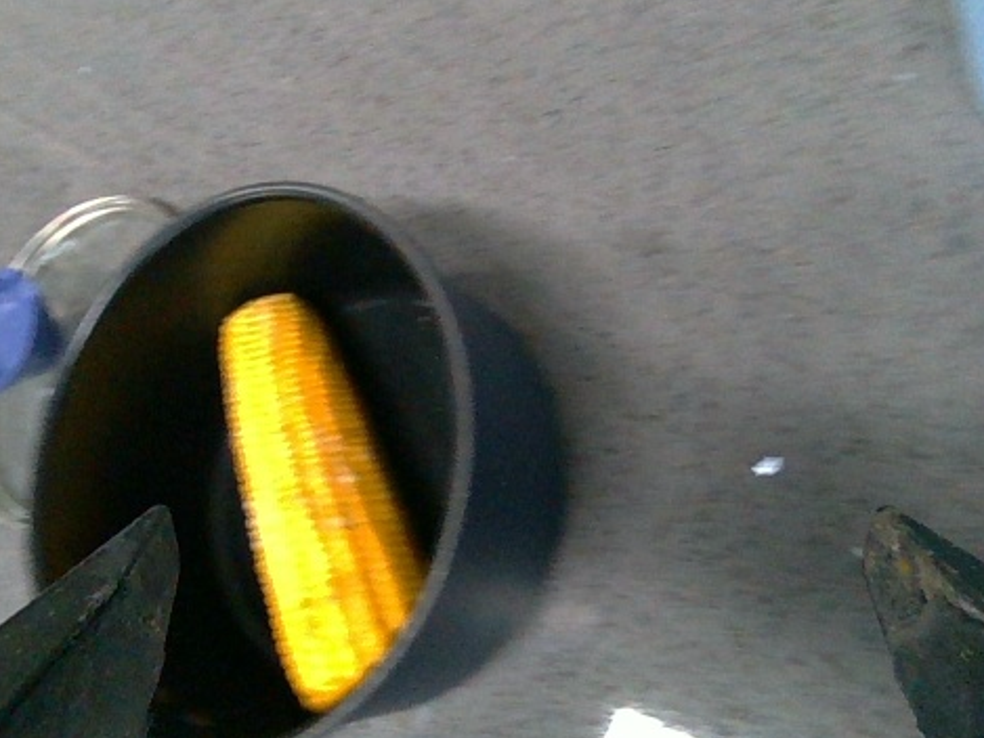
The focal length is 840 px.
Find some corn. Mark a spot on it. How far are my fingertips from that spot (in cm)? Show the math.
Where the fingertips would meet: at (499, 529), depth ≈ 10.0 cm
Corn: at (332, 541), depth ≈ 25.7 cm
Ahead = object depth − fingertip depth = 25.7 − 10.0 = 15.7 cm
Right of the fingertips ≈ -3.9 cm
Down from the fingertips ≈ 3.9 cm
Straight-line distance = √(ahead² + right² + down²) = √(15.7² + (-3.9)² + 3.9²) = 16.6 cm
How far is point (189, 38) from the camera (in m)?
0.46
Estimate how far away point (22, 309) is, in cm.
37.0
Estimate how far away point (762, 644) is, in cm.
23.9
